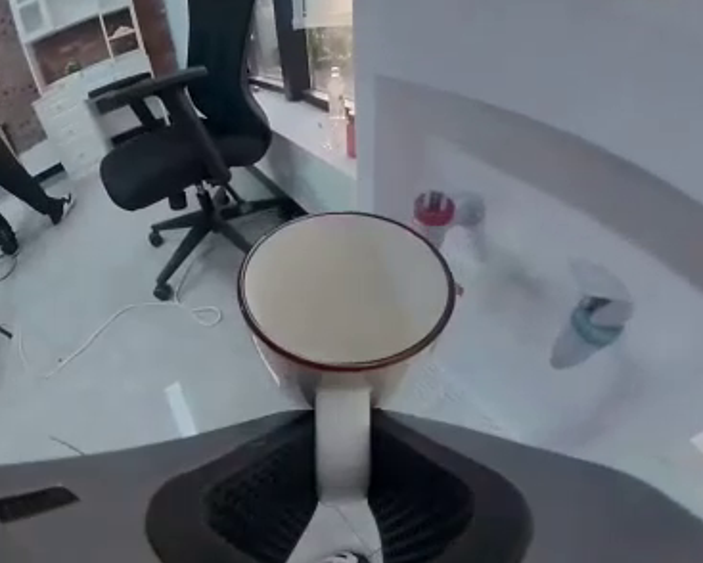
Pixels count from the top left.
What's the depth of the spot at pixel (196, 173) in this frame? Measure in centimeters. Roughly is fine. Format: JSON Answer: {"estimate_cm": 74}
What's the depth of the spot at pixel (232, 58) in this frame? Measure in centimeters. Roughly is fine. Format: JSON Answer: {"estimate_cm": 68}
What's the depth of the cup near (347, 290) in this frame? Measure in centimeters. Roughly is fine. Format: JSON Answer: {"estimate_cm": 11}
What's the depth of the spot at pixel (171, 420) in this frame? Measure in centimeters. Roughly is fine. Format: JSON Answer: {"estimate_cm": 72}
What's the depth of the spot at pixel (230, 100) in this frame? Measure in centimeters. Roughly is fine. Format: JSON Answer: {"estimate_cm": 77}
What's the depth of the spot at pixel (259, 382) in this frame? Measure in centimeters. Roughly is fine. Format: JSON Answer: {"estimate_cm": 80}
